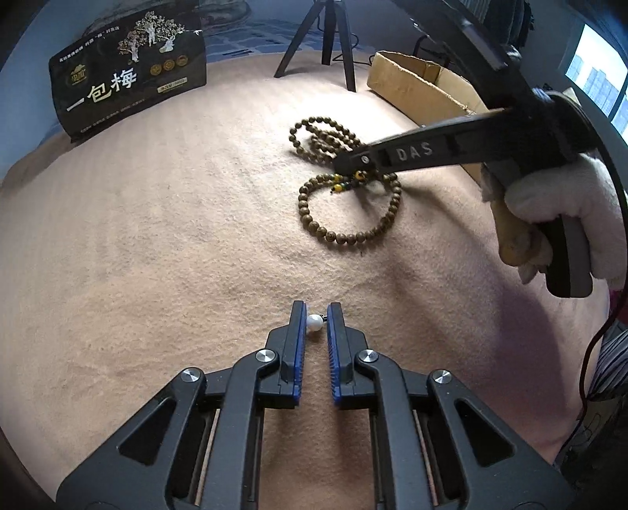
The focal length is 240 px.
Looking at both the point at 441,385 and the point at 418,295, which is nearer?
the point at 441,385

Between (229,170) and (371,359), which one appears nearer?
(371,359)

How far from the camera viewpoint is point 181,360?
0.104 meters

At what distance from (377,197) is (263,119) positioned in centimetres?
14.6

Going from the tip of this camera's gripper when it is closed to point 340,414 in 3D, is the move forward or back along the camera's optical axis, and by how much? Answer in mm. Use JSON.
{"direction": "back", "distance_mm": 30}

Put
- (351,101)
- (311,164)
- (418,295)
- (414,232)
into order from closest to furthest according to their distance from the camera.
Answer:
(418,295) → (414,232) → (311,164) → (351,101)

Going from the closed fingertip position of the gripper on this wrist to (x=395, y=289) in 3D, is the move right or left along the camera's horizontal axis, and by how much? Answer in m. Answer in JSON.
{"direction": "right", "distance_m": 0.049}

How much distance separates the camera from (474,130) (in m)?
0.073

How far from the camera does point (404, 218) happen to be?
172mm

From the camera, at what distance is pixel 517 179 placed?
8.0 centimetres

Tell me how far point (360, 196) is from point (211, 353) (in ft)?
0.479

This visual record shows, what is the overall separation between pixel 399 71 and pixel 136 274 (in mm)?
335

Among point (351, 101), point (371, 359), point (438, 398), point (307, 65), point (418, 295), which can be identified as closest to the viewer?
point (438, 398)

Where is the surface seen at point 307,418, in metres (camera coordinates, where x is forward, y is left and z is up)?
(0.099, 0.004, -0.085)

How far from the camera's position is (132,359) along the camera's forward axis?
9.8 cm

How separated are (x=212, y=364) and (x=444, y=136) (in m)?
0.153

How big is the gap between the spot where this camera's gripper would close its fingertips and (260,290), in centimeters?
3.2

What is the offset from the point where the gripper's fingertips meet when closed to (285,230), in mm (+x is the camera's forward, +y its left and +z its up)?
(24, 18, 46)

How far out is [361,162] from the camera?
16.2 centimetres

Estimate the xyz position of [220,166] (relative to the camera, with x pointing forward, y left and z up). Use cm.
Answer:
(17.9, 7.7, 6.6)

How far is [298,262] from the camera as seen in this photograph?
0.143 m

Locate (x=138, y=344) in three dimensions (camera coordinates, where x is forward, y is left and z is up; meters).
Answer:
(0.103, 0.101, -0.055)

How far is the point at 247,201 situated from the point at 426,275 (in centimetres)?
13.3

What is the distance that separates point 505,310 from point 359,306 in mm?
124

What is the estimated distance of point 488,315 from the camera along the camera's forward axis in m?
0.137

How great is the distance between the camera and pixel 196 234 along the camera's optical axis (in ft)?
0.476

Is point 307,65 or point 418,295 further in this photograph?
point 307,65
